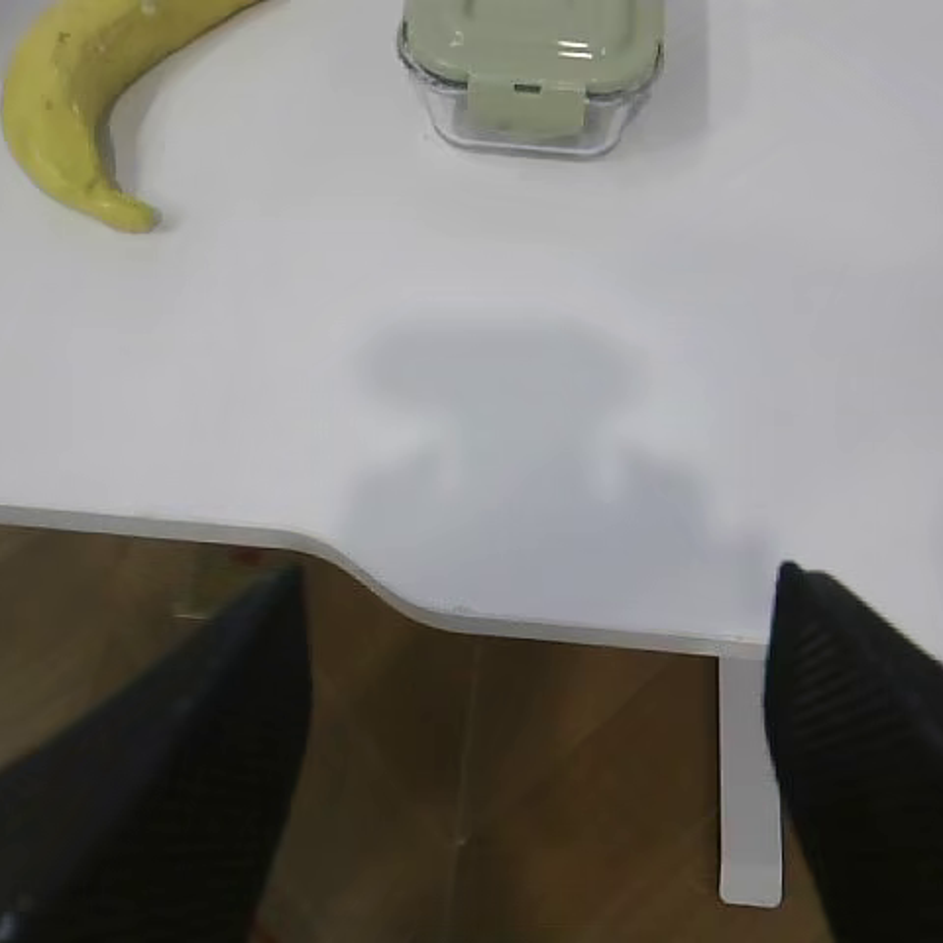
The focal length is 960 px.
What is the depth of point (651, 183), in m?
0.418
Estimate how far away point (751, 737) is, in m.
1.074
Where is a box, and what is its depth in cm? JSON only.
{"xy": [531, 69], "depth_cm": 36.8}
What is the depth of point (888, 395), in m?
0.366
